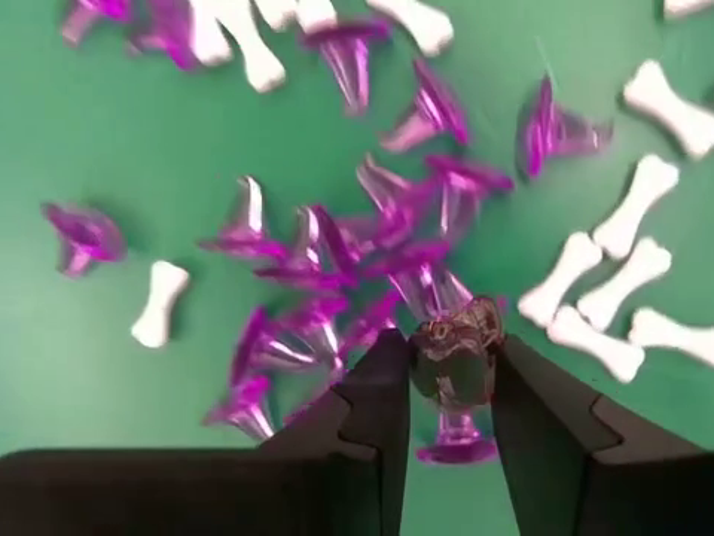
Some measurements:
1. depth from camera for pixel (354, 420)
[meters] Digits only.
0.066
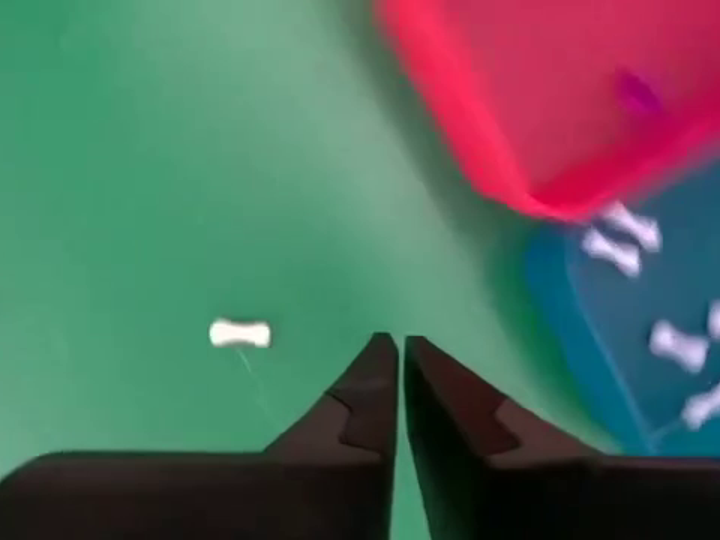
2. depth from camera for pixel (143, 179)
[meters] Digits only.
0.208
